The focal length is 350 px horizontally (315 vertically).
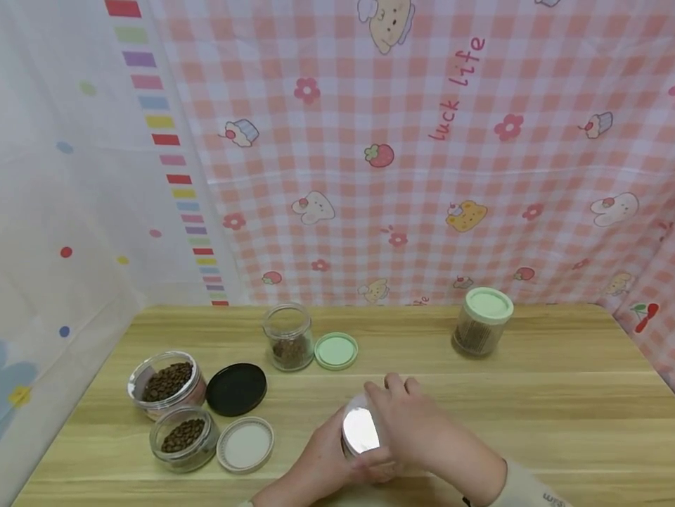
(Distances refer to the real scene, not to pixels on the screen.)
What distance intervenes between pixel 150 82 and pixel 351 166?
0.924 ft

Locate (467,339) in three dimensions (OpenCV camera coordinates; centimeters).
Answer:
(23.1, 17.0, 60.9)

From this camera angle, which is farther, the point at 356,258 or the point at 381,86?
the point at 356,258

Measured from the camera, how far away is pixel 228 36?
1.360 ft

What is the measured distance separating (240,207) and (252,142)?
0.403 ft

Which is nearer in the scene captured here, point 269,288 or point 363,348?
point 363,348

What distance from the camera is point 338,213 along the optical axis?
23.55 inches

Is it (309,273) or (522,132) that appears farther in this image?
(309,273)

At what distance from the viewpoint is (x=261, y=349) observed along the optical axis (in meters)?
0.678

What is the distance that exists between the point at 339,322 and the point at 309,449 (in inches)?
11.15

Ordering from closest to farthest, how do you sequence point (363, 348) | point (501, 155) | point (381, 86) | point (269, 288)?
point (381, 86) → point (501, 155) → point (363, 348) → point (269, 288)

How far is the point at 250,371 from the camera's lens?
633mm

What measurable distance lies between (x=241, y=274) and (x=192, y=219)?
15.0 centimetres

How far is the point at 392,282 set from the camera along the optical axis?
2.335ft

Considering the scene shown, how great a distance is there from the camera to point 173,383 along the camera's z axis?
597 millimetres

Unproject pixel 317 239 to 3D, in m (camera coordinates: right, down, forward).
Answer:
(-0.035, -0.029, 0.644)

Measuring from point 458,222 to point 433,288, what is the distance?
0.186 meters

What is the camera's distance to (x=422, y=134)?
1.633ft

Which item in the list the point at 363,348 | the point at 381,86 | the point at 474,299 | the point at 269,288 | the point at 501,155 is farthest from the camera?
the point at 269,288

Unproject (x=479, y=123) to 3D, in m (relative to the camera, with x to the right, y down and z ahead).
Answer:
(0.197, -0.200, 0.476)

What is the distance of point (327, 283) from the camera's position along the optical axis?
717mm

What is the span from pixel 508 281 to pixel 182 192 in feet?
2.076

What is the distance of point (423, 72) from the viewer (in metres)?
0.443
